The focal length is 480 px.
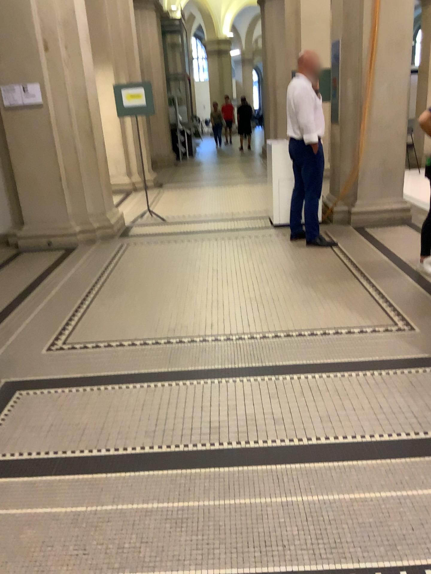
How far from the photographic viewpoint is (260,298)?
3.62 m

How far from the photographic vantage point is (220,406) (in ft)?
7.84

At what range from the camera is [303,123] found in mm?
4691

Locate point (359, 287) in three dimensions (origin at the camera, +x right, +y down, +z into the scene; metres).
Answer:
(1.11, 0.05, 3.67)

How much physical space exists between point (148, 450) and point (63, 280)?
257 centimetres

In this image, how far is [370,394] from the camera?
239 centimetres

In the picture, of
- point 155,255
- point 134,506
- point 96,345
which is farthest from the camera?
point 155,255

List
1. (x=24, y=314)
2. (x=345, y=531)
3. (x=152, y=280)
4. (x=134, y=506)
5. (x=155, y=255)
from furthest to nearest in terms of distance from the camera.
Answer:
(x=155, y=255) → (x=152, y=280) → (x=24, y=314) → (x=134, y=506) → (x=345, y=531)

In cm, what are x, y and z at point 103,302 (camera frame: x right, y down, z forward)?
(-87, 17, 376)

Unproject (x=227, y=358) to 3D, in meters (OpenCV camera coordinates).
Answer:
(0.07, 0.46, 2.83)

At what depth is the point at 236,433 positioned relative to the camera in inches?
86.1

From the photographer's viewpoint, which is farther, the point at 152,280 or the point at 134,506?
the point at 152,280

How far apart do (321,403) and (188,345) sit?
98 cm

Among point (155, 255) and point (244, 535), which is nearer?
point (244, 535)

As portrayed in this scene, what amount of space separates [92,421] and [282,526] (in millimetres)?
1079

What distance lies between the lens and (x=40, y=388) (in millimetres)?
2662

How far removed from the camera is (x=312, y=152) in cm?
480

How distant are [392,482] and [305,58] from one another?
4086 millimetres

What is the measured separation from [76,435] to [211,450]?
0.66 metres

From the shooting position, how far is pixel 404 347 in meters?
2.80

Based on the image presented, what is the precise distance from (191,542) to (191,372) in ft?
3.68

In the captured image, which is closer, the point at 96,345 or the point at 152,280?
the point at 96,345

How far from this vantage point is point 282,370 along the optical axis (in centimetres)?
266
